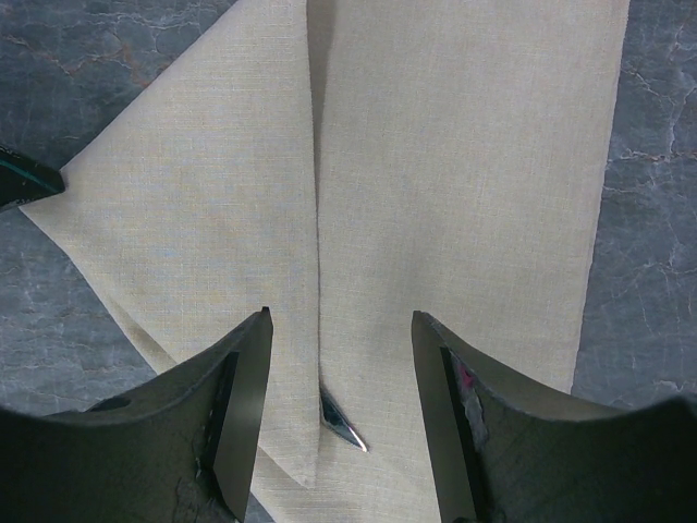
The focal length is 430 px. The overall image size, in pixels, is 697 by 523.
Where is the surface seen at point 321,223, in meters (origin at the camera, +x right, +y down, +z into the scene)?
(-0.014, -0.022, 0.245)

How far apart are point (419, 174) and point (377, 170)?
2.4 centimetres

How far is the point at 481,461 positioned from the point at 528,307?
183 mm

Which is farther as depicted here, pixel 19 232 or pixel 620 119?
pixel 19 232

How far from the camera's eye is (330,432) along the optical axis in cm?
25.0

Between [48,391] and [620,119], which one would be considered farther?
[48,391]

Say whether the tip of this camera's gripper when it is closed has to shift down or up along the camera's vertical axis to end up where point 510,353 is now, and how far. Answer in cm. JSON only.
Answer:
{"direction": "down", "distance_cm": 3.1}

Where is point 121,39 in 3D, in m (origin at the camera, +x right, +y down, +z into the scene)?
(-0.132, -0.131, 0.247)

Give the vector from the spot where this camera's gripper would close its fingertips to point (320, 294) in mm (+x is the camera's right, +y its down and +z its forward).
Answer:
(-13, -2, 98)

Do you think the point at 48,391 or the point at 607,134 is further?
the point at 48,391

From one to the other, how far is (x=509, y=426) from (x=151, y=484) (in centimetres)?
5.2

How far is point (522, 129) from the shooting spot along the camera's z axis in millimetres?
237

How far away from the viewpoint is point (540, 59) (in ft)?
0.769

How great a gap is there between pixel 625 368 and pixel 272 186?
0.743ft

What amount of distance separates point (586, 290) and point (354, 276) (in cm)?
13.1

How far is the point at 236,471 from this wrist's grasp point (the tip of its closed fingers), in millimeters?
61

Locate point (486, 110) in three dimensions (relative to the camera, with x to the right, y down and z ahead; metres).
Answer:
(0.078, -0.085, 0.237)

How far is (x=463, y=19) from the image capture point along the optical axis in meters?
0.236

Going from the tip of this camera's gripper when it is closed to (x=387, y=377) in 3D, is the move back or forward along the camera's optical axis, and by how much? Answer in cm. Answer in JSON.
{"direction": "forward", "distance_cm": 9.7}

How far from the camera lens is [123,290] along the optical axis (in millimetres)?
252

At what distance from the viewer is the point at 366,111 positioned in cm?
24.1

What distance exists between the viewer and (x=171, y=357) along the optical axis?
25.1cm

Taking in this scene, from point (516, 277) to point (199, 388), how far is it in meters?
0.201

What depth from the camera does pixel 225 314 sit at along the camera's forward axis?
24.9 cm

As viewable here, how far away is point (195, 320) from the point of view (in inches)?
9.85
